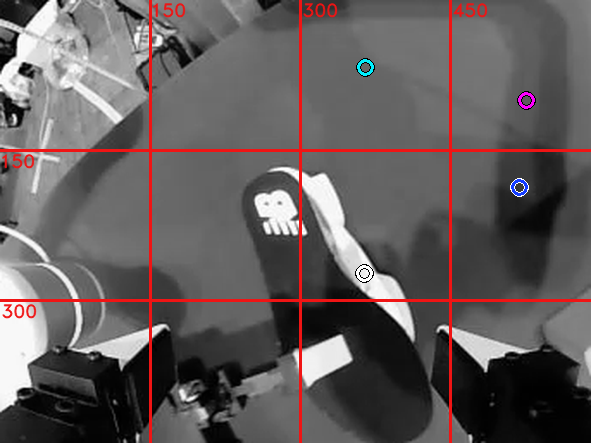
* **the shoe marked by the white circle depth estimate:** 39.9 centimetres.
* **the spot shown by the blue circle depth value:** 42.1 centimetres.
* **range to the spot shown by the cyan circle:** 49.4 centimetres.
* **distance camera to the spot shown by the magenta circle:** 42.2 centimetres.
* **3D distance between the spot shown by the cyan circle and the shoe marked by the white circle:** 29.9 centimetres.
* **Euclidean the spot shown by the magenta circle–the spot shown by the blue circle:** 12.8 centimetres.
